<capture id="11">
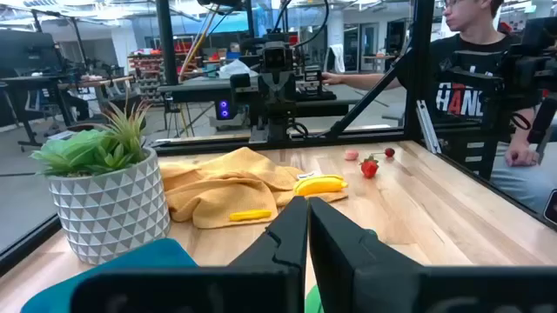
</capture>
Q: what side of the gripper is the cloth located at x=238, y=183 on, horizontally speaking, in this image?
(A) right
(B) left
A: B
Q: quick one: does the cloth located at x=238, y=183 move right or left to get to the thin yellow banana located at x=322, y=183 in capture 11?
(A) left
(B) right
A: B
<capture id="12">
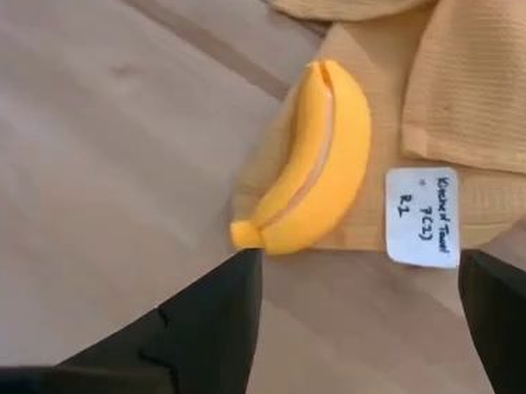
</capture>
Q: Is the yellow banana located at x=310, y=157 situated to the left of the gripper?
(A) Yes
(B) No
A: A
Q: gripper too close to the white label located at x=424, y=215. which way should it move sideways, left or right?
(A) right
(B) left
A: B
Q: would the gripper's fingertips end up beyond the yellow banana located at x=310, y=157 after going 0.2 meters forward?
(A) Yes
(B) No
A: A
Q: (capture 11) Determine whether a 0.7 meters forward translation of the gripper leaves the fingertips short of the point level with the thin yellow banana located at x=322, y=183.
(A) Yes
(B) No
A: B
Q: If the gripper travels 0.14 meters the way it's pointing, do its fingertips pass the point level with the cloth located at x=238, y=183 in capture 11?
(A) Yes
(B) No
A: B
